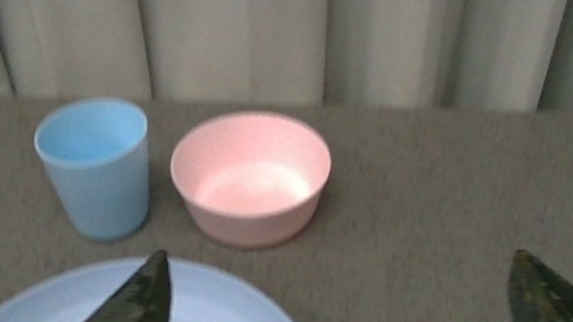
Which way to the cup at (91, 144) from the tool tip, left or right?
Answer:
left
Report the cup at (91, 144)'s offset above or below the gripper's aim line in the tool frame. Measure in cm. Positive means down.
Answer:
17.2
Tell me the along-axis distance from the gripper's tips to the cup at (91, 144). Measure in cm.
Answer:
31.9
